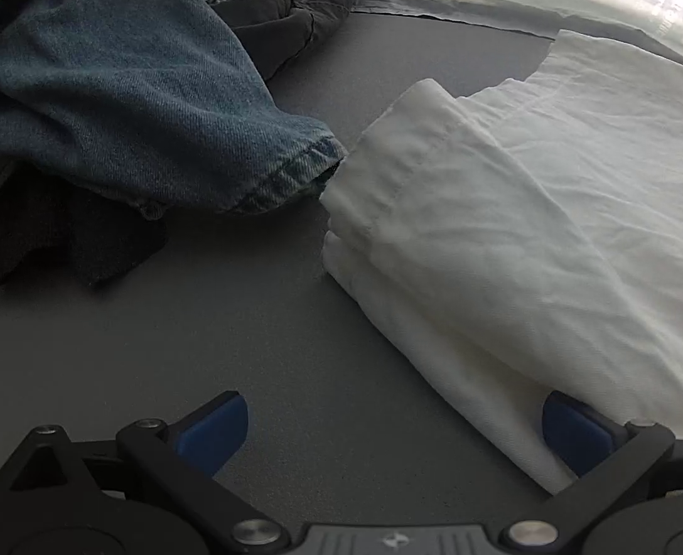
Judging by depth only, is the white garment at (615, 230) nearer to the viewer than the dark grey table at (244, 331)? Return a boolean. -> True
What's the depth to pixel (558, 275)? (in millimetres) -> Its depth is about 131 millimetres.
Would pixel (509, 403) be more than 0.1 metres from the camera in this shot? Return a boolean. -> True
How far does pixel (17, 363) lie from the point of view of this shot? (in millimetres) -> 199 millimetres or so.
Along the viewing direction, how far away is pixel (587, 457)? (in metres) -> Roughly 0.100 metres.
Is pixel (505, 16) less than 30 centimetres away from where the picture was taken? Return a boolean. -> False
